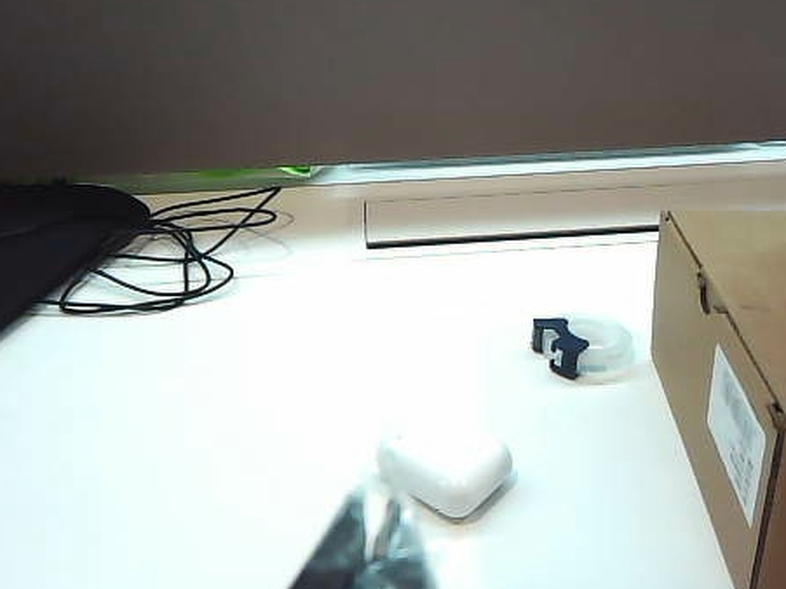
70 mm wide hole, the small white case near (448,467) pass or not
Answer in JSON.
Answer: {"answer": true}
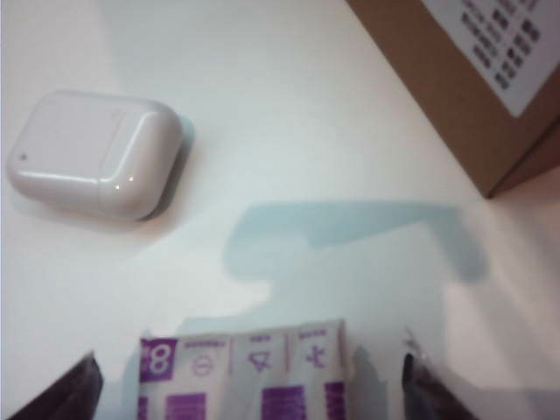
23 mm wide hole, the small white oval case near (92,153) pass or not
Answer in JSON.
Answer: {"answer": false}
